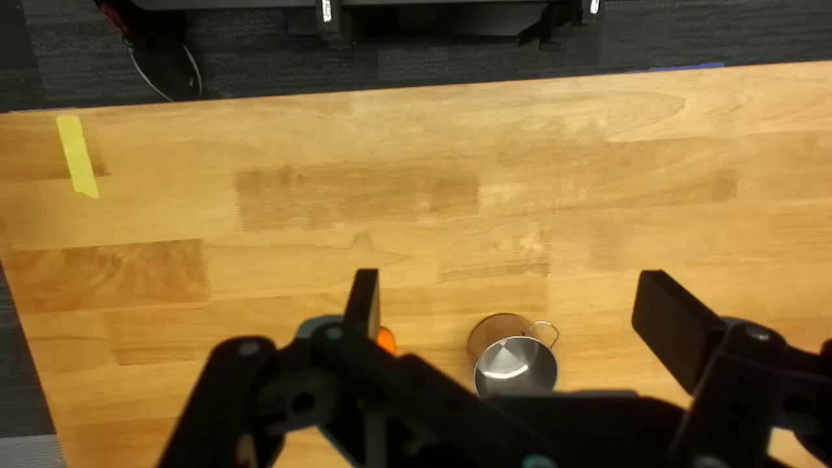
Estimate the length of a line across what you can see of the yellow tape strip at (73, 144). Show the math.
Real size: about 8.5 cm
Edges: (66, 115), (87, 195)
Size in pixels = sqrt((87 - 66)^2 + (195 - 115)^2) = 83 px
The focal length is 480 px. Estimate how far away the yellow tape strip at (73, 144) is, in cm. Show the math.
Depth = focal length * real size / size in pixels = 480 * 8.5 / 83 = 49.2 cm
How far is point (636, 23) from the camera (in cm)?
125.0
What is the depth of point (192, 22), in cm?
122.3
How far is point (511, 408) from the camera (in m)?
0.088
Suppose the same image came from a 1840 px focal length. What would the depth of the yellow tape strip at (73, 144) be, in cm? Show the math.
Depth = focal length * real size / size in pixels = 1840 * 8.5 / 83 = 188.4 cm
